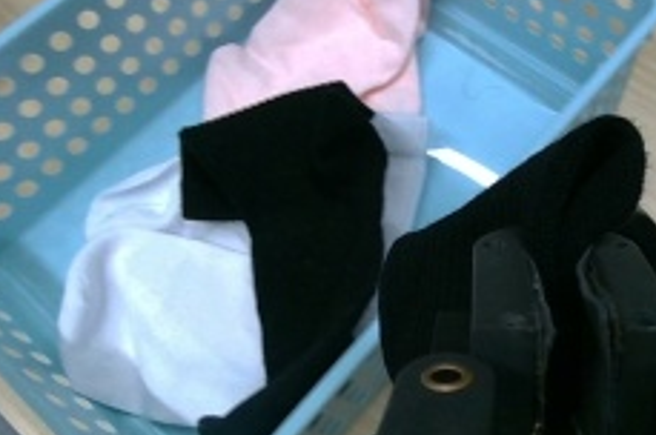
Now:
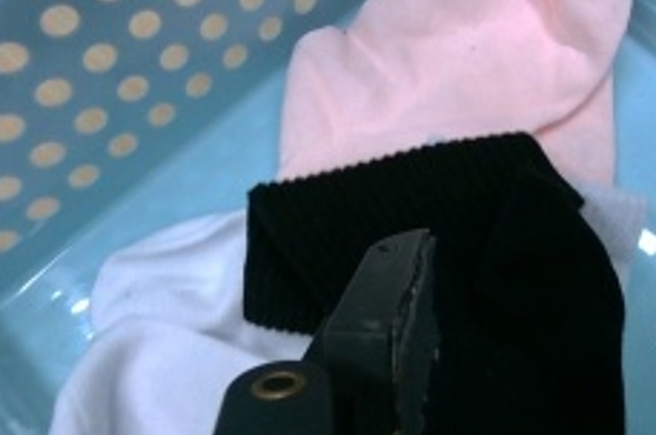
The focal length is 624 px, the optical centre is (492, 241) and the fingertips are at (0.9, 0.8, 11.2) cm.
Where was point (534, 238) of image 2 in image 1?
[338, 131]
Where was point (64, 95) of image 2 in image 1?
[64, 88]
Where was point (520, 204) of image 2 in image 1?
[330, 114]
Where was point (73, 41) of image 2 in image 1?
[68, 53]
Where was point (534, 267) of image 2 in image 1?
[339, 147]
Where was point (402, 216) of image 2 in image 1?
[269, 134]
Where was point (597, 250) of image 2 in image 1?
[374, 135]
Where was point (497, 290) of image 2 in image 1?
[320, 163]
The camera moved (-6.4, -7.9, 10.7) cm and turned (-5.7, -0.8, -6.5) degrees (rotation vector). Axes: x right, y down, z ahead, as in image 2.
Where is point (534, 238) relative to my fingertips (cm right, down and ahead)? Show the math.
In image 1: (338, 131)
Lens distortion: small
Corrected for the turn = (338, 131) rotated by (5.7, 0.8, 6.5) degrees = (361, 49)
Disparity in y = 49 - 238 = -189 px
Pixels from centre = 49 - 241 = -192 px
Depth = (focal length × move down - pixels from centre × move ahead) / disparity = (624 × (-7.9) - (-192) × 10.7) / (-189) = (-4929.6 - (-2054.4)) / (-189) = -2875.2 / (-189) = 15.2 cm
Right of the camera = (x - centre x) × depth / focal length = (534 - 492) × 15.2 / 624 = 1.0 cm
Down from the camera = (y - centre y) × depth / focal length = (238 - 241) × 15.2 / 624 = -0.1 cm
Offset = (right, down, depth) - fingertips = (1.0, -0.1, 15.2) - (0.9, 0.8, 11.2) = (0.1, -0.9, 4.0) cm
Between the fingers? no
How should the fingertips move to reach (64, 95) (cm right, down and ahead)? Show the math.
In image 1: (64, 88)
Lens distortion: small
Corrected for the turn = (64, 88) rotated by (5.7, 0.8, 6.5) degrees = (86, -27)
Disparity in y = -27 - 95 = -122 px
Pixels from centre = -27 - 241 = -268 px
Depth = (focal length × move down - pixels from centre × move ahead) / disparity = (624 × (-7.9) - (-268) × 10.7) / (-122) = (-4929.6 - (-2867.6)) / (-122) = -2062 / (-122) = 16.9 cm
Right of the camera = (x - centre x) × depth / focal length = (64 - 492) × 16.9 / 624 = -11.6 cm
Down from the camera = (y - centre y) × depth / focal length = (95 - 241) × 16.9 / 624 = -4.0 cm
Offset = (right, down, depth) - fingertips = (-11.6, -4.0, 16.9) - (0.9, 0.8, 11.2) = (-12.5, -4.8, 5.7) cm
Between the fingers? no
